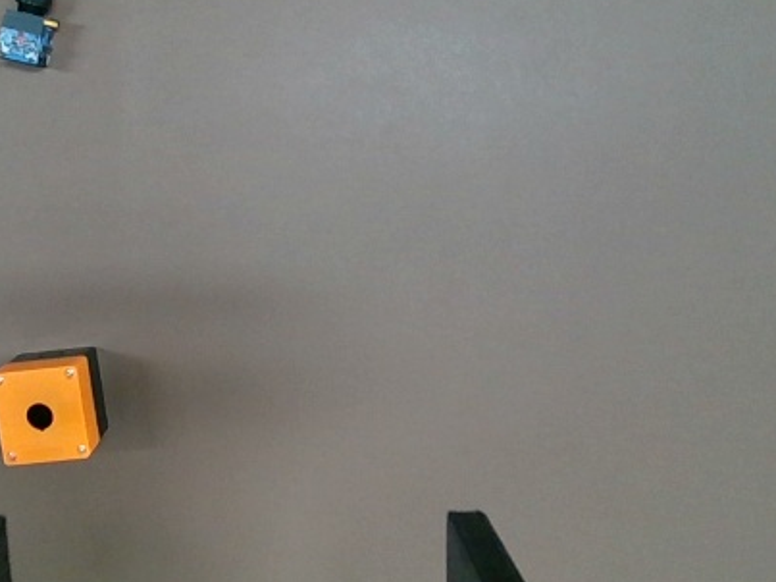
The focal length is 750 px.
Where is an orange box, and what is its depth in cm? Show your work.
Pixel: (49, 401)
Opposite edges: (43, 353), (54, 461)
Apparent span = √((54 - 43)² + (461 - 353)²) = 109 px
True span ≈ 8.7 cm
Depth = focal length × true span / apparent span = 750 × 8.7 / 109 = 59.9 cm
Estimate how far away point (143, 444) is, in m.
0.660
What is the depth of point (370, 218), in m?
0.627
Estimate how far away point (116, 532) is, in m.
0.673
